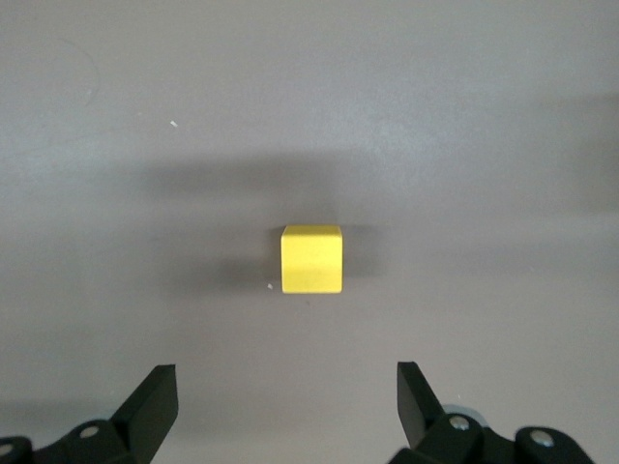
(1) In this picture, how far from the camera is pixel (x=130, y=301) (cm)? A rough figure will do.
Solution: Pixel (x=130, y=301) is at a depth of 36 cm.
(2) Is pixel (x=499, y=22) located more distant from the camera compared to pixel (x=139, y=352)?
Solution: no
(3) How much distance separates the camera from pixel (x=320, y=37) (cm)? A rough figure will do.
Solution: Along the camera's viewing axis, pixel (x=320, y=37) is 31 cm out.
